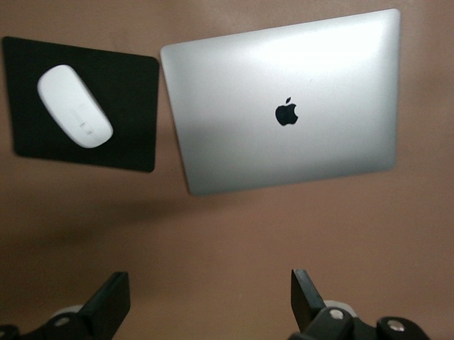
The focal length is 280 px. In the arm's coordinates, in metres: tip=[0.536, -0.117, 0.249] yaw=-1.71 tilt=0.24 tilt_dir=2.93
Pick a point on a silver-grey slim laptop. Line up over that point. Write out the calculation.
Silver-grey slim laptop: pixel (289, 104)
Where the gripper would land: (224, 161)
Error right in the picture ≈ 0.088 m
Error up in the picture ≈ 0.078 m
Picture right, in the arm's axes = (cos(yaw), sin(yaw)) = (cos(-1.71), sin(-1.71)) = (-0.139, -0.990)
Picture up, in the arm's axes = (-sin(yaw), cos(yaw)) = (0.990, -0.139)
Move = error right × picture right + error up × picture up = 0.088 × (-0.139, -0.990) + 0.078 × (0.990, -0.139) = (0.065, -0.098) m
Goal = tip + move = (0.536, -0.117) + (0.065, -0.098) = (0.601, -0.215) m
Distance to move = √(0.065² + (-0.098)²) = 0.118 m
Lined up before the move (within 0.02 m)? 0.118 ≥ 0.02, so no
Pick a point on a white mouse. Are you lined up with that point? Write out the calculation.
White mouse: pixel (67, 98)
Where the gripper would land: (224, 161)
Error right in the picture ≈ -0.203 m
Error up in the picture ≈ 0.092 m
Picture right, in the arm's axes = (cos(yaw), sin(yaw)) = (cos(-1.71), sin(-1.71)) = (-0.139, -0.990)
Picture up, in the arm's axes = (-sin(yaw), cos(yaw)) = (0.990, -0.139)
Move = error right × picture right + error up × picture up = -0.203 × (-0.139, -0.990) + 0.092 × (0.990, -0.139) = (0.119, 0.188) m
Goal = tip + move = (0.536, -0.117) + (0.119, 0.188) = (0.655, 0.071) m
Distance to move = √(0.119² + 0.188²) = 0.222 m
Lined up (within 0.02 m)? 0.222 ≥ 0.02, so no
